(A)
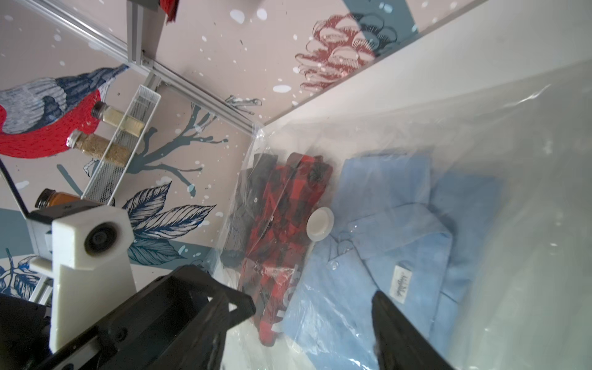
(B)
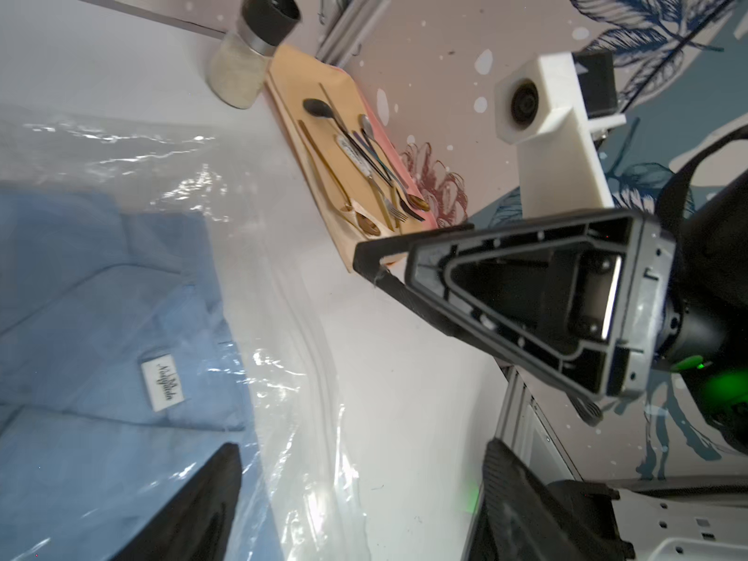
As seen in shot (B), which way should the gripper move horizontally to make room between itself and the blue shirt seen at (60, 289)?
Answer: right
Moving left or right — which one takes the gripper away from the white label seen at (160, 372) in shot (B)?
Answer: right
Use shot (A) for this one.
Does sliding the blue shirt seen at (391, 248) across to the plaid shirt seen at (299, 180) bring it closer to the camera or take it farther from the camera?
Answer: farther
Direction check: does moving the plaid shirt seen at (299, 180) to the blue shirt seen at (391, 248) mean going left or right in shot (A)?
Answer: right
